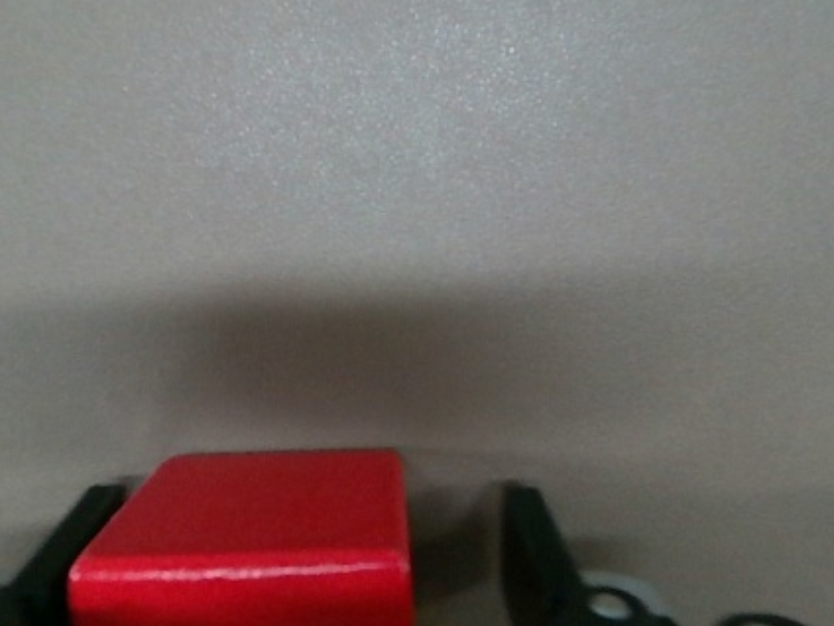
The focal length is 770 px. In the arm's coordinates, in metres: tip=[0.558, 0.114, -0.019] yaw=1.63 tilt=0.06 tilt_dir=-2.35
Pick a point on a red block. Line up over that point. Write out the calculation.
Red block: pixel (250, 562)
Spot straight below the gripper: (314, 515)
Offset right in the picture ≈ -0.002 m
Offset up in the picture ≈ 0.018 m (measured in the arm's xy plane; from this camera angle, the point appears below the landing spot)
Picture right, in the arm's axes = (cos(yaw), sin(yaw)) = (cos(1.63), sin(1.63)) = (-0.059, 0.998)
Picture up, in the arm's axes = (-sin(yaw), cos(yaw)) = (-0.998, -0.059)
Move = offset right × picture right + offset up × picture up = -0.002 × (-0.059, 0.998) + 0.018 × (-0.998, -0.059) = (-0.018, -0.003) m
Target = tip + move = (0.558, 0.114) + (-0.018, -0.003) = (0.540, 0.111) m
Length of the move = √((-0.018)² + (-0.003)²) = 0.018 m
Lined up before the move (within 0.02 m)? 0.018 < 0.02, so yes
